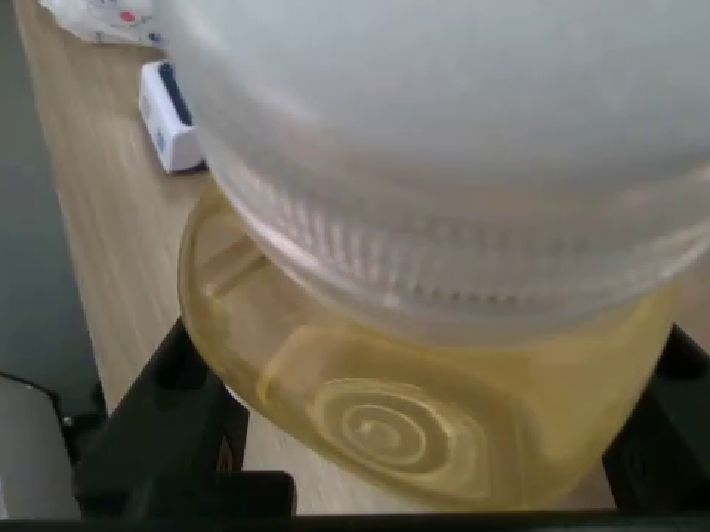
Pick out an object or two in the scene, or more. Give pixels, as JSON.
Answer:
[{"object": "bottle", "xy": [395, 399]}]

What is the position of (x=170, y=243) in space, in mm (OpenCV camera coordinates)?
(-161, -20, 427)

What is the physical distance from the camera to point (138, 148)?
1.547ft

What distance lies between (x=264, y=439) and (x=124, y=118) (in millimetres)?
346

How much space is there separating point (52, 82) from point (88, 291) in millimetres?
247

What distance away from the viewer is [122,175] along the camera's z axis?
1.473 ft

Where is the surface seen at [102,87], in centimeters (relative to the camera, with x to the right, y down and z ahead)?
(-25.7, -18.2, 49.7)

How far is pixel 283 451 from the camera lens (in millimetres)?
351

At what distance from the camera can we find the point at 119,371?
357 mm

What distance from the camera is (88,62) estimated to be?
0.51 m

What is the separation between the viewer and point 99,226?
41.5 cm

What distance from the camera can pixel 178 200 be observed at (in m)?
0.45

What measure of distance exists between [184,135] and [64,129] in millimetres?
129

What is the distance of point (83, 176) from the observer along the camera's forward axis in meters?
0.43

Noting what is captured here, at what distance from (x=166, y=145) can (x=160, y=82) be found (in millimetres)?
58
